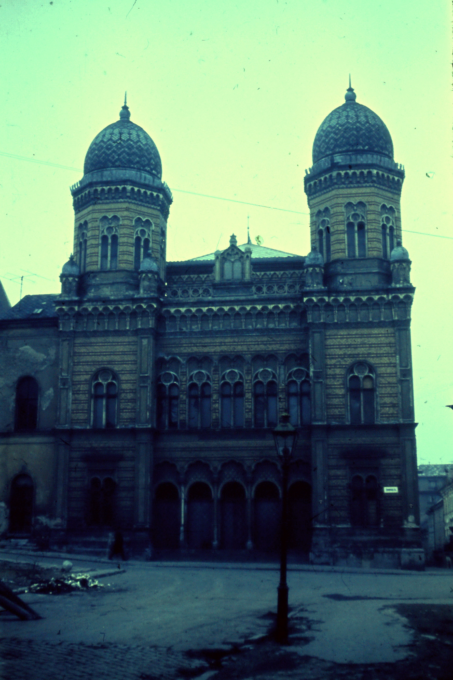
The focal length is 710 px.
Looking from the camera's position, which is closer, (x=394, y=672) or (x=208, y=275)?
(x=394, y=672)

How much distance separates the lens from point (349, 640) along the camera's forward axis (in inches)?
469

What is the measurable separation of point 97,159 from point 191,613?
2479cm

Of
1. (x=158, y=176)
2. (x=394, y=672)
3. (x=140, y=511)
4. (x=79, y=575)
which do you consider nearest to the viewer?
(x=394, y=672)

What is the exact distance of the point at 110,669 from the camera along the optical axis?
990 cm

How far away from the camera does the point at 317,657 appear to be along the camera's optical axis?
10805mm

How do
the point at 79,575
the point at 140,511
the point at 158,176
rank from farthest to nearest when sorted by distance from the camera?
the point at 158,176 → the point at 140,511 → the point at 79,575

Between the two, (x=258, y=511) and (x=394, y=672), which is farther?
(x=258, y=511)

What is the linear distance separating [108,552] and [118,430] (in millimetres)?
5097

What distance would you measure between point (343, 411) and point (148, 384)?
27.5ft

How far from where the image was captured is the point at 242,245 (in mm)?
39812

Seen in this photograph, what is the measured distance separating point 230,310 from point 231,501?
833 cm

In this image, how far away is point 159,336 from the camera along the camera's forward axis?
3195 cm

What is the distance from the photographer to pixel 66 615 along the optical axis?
1447cm

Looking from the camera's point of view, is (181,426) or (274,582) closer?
(274,582)

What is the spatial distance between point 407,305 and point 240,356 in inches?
296

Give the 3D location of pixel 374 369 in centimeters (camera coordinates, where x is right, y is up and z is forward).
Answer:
(624, -122, 2972)

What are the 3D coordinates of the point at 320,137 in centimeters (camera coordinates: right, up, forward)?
(457, 982, 3419)

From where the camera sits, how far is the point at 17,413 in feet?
107

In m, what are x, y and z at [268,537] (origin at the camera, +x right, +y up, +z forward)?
(1.79, -8.34, 29.89)

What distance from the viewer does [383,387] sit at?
29469 millimetres

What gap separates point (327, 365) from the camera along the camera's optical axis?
98.0 ft

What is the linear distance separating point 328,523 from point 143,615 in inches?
592
